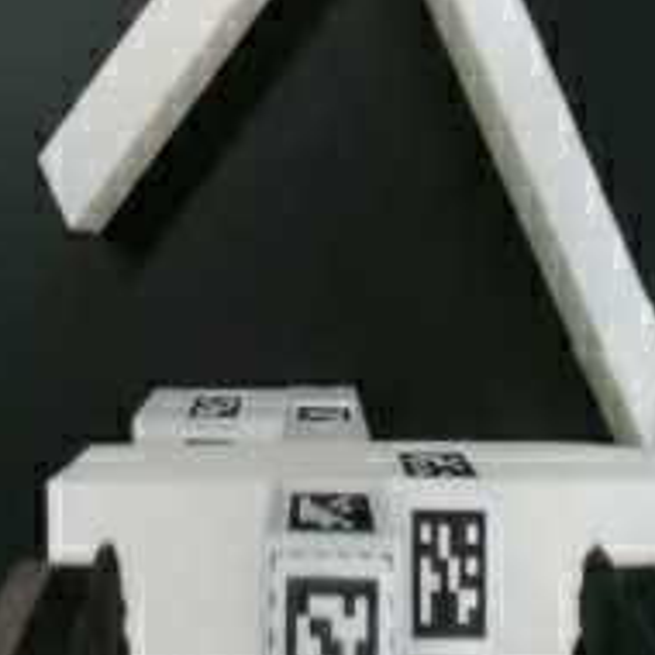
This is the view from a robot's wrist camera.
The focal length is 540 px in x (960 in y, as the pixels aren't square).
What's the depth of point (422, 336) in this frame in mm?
246

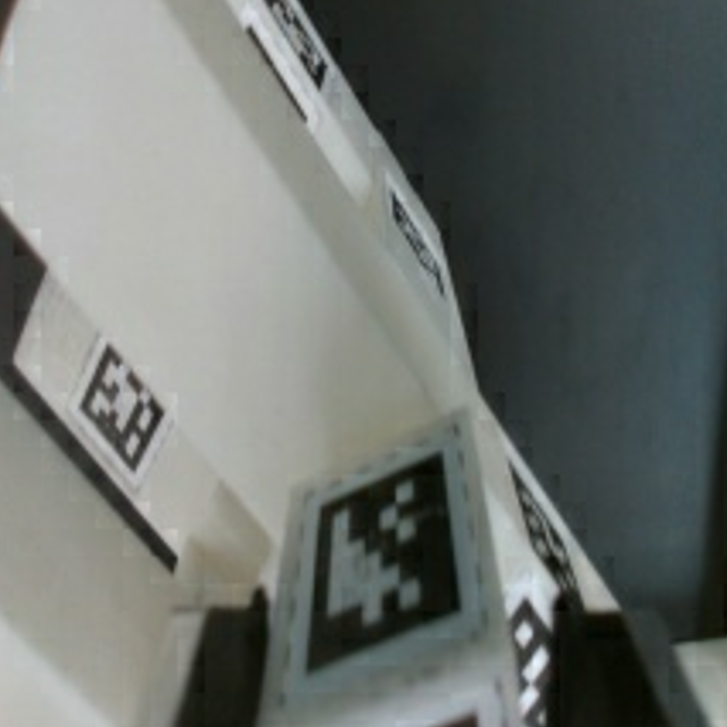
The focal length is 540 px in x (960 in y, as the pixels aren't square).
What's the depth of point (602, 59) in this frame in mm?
175

